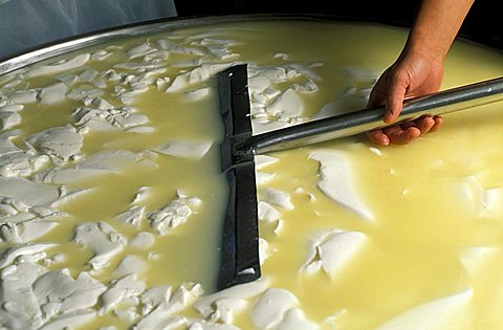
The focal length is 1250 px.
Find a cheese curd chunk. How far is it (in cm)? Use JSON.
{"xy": [340, 181], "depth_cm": 187.2}
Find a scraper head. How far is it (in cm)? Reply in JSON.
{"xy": [239, 184], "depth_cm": 187.3}
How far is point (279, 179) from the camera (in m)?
1.894
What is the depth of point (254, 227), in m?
1.771
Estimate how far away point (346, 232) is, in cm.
176.2
